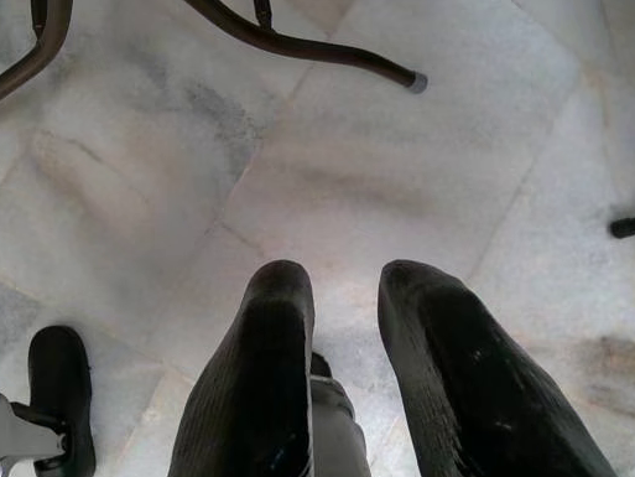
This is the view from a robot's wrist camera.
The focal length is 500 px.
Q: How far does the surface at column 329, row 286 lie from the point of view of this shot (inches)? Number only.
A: 25.9
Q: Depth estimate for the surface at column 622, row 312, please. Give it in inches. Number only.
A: 26.8
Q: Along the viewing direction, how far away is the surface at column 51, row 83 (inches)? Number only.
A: 27.2
